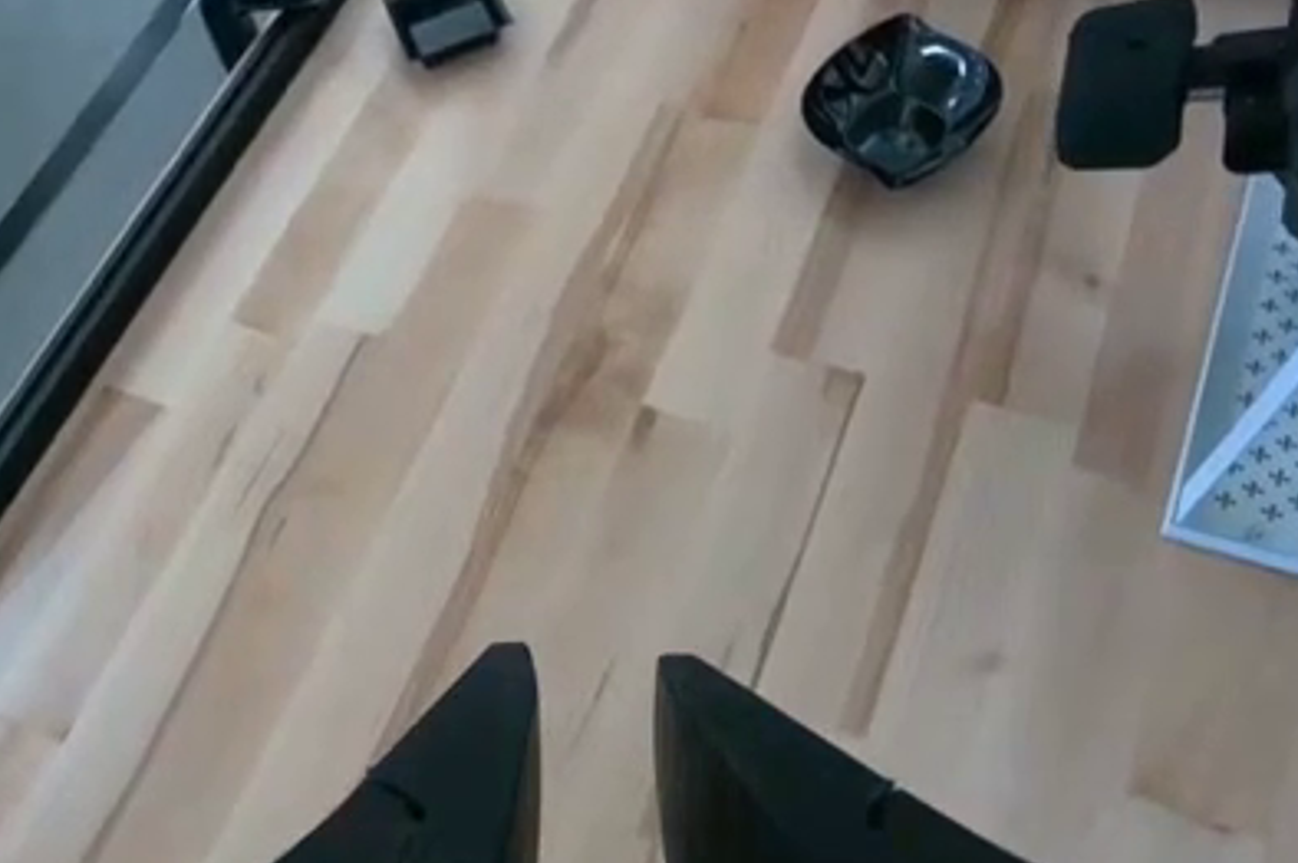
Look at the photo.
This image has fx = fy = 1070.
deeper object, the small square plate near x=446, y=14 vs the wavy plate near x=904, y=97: the small square plate
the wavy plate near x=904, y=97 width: 8 cm
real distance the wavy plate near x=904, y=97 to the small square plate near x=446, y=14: 26 cm
